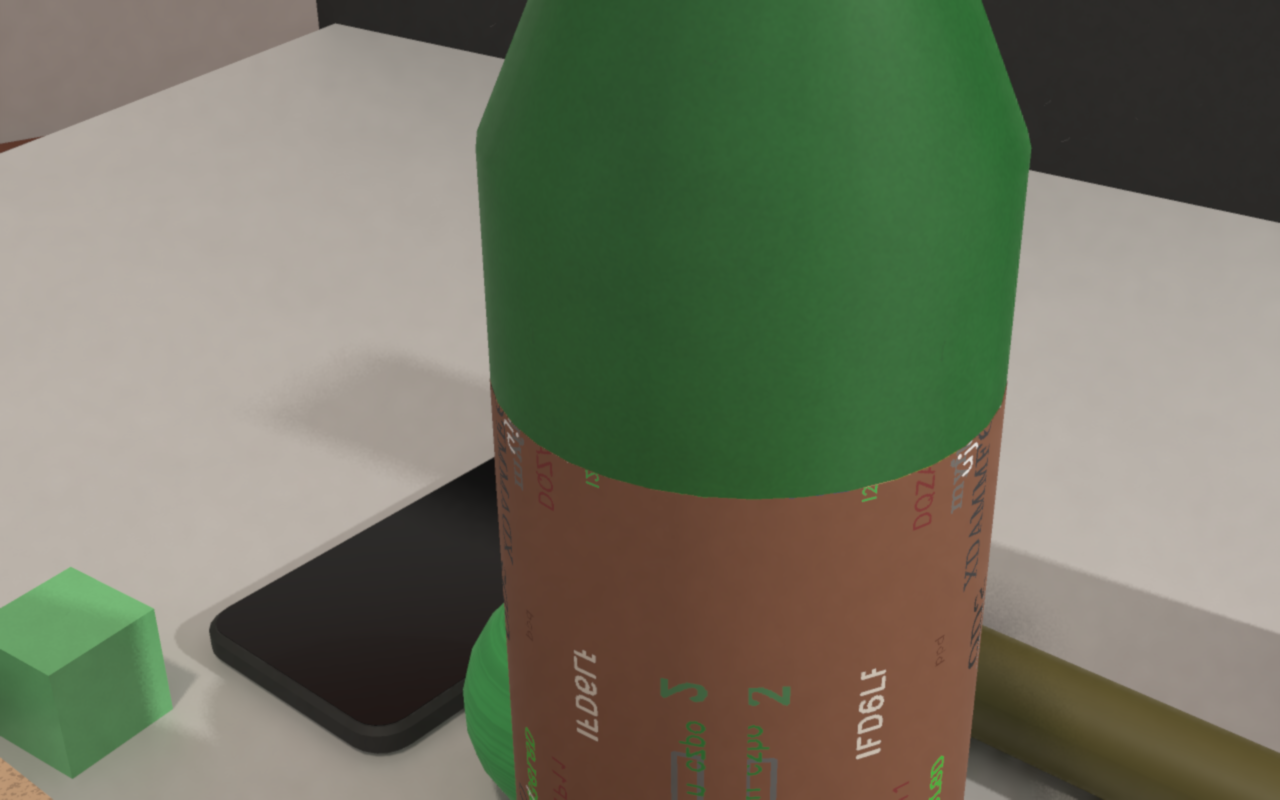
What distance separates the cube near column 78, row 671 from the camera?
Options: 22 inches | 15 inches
15 inches
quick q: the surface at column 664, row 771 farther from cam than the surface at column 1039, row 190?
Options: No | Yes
No
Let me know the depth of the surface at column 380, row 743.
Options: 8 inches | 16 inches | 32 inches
16 inches
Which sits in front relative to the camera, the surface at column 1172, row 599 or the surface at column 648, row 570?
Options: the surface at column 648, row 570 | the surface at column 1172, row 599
the surface at column 648, row 570
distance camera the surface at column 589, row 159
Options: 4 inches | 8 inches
8 inches
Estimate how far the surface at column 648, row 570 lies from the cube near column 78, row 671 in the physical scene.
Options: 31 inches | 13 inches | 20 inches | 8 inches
8 inches
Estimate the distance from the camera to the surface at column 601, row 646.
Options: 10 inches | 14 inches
10 inches
